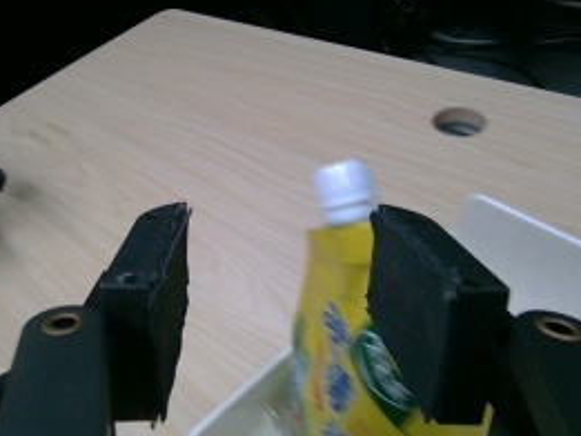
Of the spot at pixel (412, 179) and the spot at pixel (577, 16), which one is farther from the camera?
spot at pixel (577, 16)
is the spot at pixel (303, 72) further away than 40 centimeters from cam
Yes
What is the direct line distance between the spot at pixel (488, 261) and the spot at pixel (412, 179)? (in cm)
14.2
